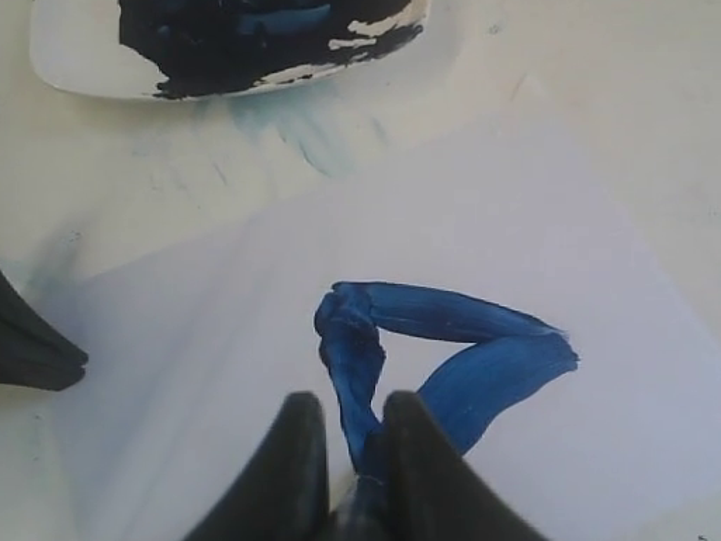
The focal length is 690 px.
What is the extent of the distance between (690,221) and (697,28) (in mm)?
122

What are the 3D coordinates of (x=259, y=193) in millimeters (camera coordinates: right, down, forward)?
(-54, -41, 369)

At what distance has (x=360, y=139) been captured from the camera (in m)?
0.378

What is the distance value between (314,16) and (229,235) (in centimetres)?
14.7

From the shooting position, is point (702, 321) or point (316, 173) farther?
point (316, 173)

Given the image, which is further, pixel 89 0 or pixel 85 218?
pixel 89 0

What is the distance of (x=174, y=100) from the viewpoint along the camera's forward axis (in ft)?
1.300

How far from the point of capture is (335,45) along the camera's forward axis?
39.4 centimetres

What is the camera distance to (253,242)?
0.357 meters

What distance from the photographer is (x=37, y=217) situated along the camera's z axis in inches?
14.52

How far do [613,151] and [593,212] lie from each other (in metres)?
0.039

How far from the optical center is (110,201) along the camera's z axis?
1.217 ft

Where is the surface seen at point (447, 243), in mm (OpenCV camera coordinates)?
(44, -13, 350)

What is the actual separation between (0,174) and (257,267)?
0.522 ft

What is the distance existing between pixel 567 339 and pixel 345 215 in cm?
12.5

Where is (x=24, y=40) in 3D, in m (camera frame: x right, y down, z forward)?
(-0.205, -0.141, 0.420)

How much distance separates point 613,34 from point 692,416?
0.215 meters

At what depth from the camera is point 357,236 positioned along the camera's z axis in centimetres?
35.5

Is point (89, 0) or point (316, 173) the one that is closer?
point (316, 173)

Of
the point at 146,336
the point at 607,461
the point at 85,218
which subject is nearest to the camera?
the point at 607,461

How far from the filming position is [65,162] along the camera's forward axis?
38.3 centimetres

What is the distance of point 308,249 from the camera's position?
35.3cm

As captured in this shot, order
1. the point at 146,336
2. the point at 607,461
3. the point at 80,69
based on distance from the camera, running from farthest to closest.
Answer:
1. the point at 80,69
2. the point at 146,336
3. the point at 607,461
